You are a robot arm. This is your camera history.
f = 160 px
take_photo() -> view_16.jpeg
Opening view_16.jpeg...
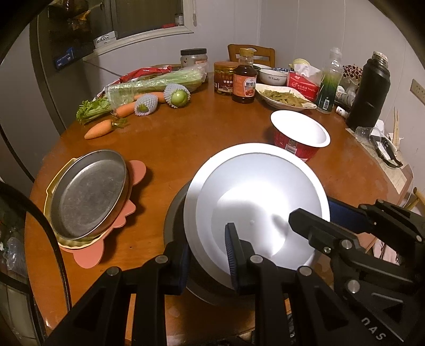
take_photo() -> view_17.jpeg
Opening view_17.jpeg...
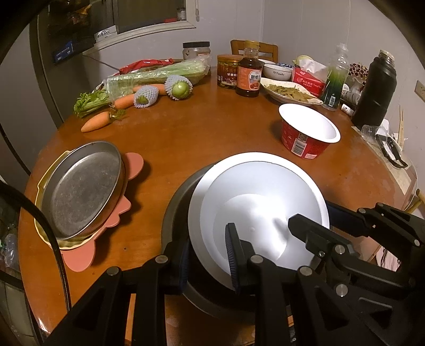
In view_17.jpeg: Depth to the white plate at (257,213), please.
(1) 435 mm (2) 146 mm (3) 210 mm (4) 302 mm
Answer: 2
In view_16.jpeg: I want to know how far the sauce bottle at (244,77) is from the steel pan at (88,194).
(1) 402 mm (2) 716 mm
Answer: 1
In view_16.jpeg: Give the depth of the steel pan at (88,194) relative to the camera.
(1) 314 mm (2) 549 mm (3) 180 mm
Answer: 3
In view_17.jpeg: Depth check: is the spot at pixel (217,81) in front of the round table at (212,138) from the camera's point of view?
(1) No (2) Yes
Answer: 1
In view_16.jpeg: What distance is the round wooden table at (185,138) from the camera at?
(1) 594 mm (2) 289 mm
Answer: 2
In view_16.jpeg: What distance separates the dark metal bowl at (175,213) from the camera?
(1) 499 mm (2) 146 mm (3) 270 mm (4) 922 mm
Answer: 2
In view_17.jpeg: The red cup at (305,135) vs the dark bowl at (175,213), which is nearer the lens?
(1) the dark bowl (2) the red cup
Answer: 1
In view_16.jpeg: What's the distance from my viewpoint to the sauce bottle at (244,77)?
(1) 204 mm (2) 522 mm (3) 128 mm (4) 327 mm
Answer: 4
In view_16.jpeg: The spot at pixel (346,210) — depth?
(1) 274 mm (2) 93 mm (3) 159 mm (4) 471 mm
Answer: 2
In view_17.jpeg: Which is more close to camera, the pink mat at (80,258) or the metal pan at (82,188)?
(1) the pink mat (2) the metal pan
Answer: 1
